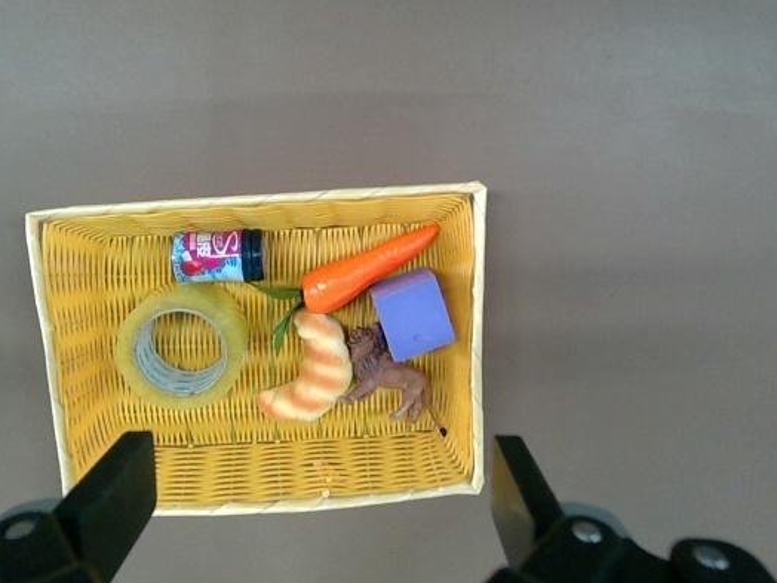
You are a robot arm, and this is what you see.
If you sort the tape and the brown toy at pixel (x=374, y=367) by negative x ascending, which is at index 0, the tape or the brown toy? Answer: The brown toy.
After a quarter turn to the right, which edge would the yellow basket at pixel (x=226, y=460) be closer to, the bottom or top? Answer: Top.
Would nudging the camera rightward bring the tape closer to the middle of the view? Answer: No.
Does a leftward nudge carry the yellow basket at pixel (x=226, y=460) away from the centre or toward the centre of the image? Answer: Away from the centre.
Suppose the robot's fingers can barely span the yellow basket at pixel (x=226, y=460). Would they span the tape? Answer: Yes.
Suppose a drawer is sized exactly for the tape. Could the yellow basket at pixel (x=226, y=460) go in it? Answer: No.
